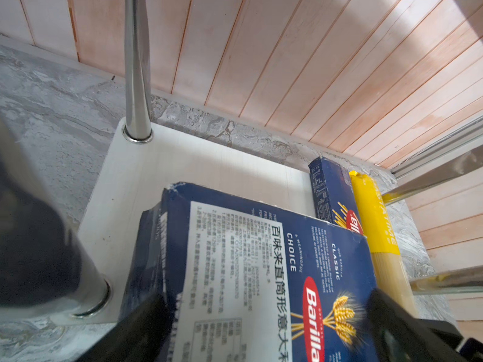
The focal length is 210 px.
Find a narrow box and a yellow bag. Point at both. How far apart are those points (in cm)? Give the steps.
Narrow box: at (328, 192), depth: about 32.1 cm
Yellow bag: at (375, 218), depth: about 37.2 cm
Gap across the image: about 11.1 cm
Depth gap = 37.2 - 32.1 = 5.1 cm
Total distance = sqrt(gap across the image^2 + depth gap^2) = sqrt(11.1^2 + 5.1^2) = 12.2 cm
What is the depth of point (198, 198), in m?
0.11
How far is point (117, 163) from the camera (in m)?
0.21
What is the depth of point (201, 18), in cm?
30.5
